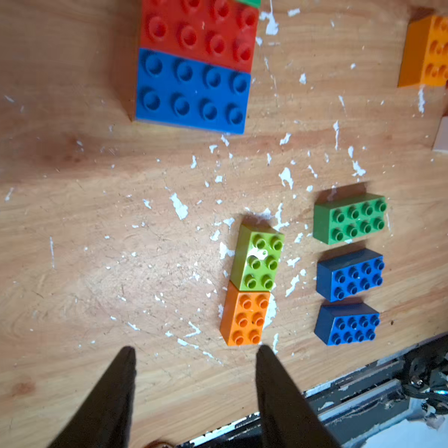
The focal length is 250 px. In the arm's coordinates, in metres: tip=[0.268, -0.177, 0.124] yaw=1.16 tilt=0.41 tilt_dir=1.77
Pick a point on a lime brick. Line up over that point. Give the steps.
Lime brick: pixel (258, 258)
Where the gripper would land: (148, 253)
Gap right in the picture ≈ 0.083 m
Gap up in the picture ≈ -0.006 m
Picture right, in the arm's axes = (cos(yaw), sin(yaw)) = (cos(1.16), sin(1.16)) = (0.399, 0.917)
Picture up, in the arm's axes = (-sin(yaw), cos(yaw)) = (-0.917, 0.399)
Move = gap right × picture right + gap up × picture up = 0.083 × (0.399, 0.917) + (-0.006) × (-0.917, 0.399) = (0.039, 0.074) m
Target = tip + move = (0.268, -0.177) + (0.039, 0.074) = (0.307, -0.103) m
Distance to move = √(0.039² + 0.074²) = 0.084 m
Already lined up (within 0.02 m)? 0.084 ≥ 0.02, so no
